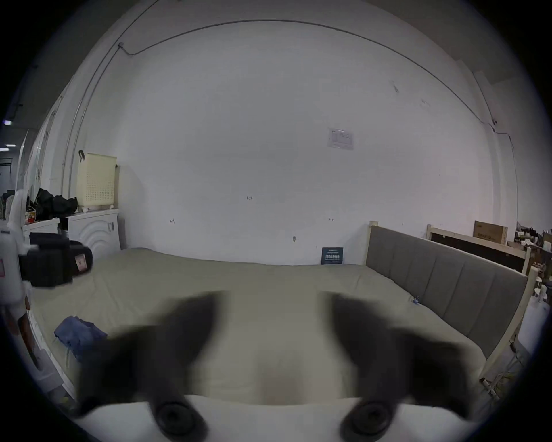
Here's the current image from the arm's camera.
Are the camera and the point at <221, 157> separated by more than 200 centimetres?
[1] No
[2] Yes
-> [1] No
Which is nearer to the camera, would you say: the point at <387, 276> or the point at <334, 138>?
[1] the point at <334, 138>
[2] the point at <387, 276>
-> [2] the point at <387, 276>
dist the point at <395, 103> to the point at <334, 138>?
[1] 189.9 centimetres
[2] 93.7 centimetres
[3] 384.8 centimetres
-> [2] 93.7 centimetres
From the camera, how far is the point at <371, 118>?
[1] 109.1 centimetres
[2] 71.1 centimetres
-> [1] 109.1 centimetres
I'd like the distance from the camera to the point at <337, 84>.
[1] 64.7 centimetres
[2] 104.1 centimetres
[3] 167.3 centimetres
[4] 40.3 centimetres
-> [2] 104.1 centimetres
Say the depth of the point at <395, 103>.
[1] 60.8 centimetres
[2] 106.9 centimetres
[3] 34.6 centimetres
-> [2] 106.9 centimetres
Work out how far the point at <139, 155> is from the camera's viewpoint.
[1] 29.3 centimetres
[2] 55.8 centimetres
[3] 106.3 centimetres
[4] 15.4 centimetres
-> [3] 106.3 centimetres
